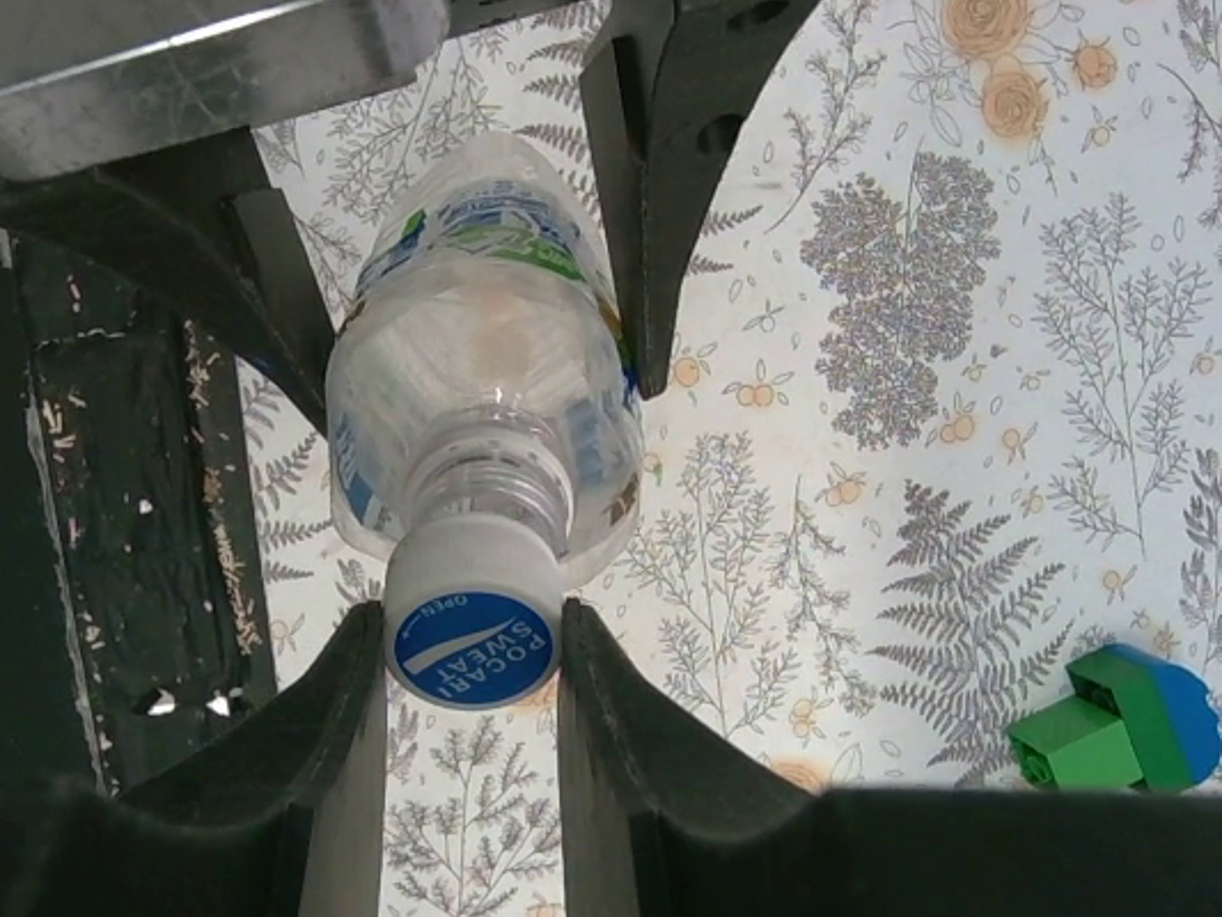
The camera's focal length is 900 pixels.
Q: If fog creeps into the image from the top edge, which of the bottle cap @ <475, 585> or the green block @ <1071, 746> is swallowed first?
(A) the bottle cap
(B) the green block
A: A
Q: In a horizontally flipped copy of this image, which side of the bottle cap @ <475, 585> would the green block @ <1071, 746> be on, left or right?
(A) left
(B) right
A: A
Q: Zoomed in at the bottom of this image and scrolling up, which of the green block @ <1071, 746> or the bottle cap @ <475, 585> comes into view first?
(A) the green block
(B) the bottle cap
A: A
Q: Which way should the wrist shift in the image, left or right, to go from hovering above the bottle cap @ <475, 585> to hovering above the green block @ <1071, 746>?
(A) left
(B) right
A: B
